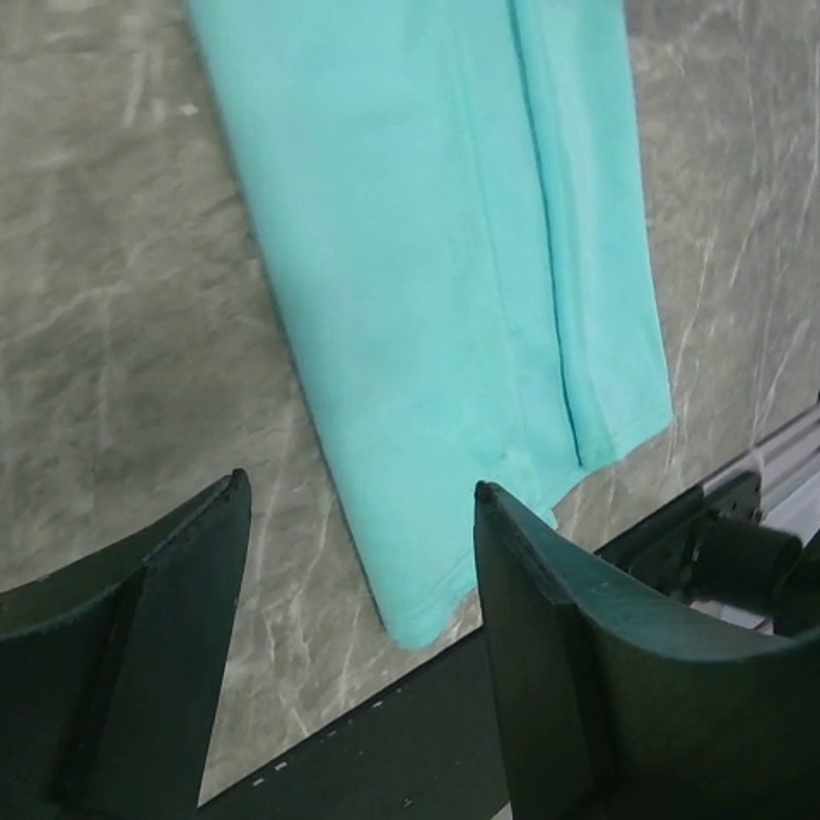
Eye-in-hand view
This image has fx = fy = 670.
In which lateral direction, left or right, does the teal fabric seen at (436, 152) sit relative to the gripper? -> right
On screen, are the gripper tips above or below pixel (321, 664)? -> above
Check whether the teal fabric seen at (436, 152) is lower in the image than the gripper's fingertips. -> no
